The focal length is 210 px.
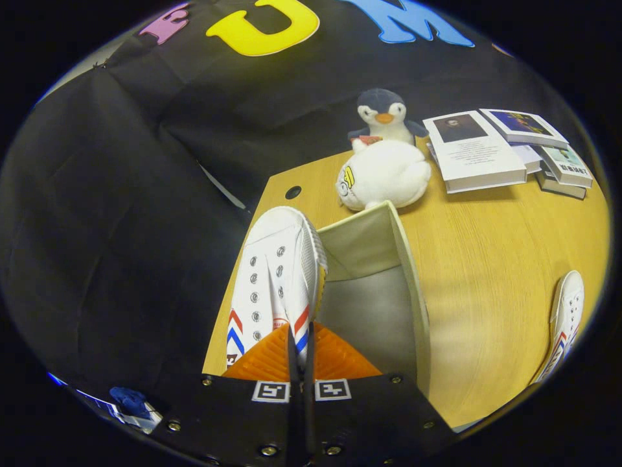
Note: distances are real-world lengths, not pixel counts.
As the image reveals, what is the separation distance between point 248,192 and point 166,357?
37.49 inches

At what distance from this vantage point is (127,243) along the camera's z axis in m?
0.572

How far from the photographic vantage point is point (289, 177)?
2.390 feet

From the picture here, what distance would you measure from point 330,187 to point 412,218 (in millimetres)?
271

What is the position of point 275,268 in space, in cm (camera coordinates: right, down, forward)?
(-2.7, 3.0, 15.5)

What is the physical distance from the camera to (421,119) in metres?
0.513

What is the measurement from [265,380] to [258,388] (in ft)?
0.046

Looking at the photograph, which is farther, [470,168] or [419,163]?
[419,163]

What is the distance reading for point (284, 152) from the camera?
29.71 inches

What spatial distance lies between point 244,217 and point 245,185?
178mm

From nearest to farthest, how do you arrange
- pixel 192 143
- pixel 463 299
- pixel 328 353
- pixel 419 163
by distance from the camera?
pixel 328 353
pixel 463 299
pixel 419 163
pixel 192 143

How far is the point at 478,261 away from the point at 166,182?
1010 millimetres

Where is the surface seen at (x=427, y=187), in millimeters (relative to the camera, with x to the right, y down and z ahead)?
(250, -115, 397)

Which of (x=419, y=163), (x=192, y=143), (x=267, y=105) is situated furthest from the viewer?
(x=192, y=143)

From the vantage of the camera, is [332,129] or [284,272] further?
[332,129]

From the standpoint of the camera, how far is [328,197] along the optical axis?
0.557 meters

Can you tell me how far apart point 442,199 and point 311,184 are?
38.4cm

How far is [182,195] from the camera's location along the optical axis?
2.484 ft

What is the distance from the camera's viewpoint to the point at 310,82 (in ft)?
1.615

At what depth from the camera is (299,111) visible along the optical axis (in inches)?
23.38

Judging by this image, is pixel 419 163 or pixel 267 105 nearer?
pixel 419 163

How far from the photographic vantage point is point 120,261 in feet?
1.756

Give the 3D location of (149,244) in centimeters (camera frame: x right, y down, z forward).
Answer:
(-61.9, 4.3, 65.0)
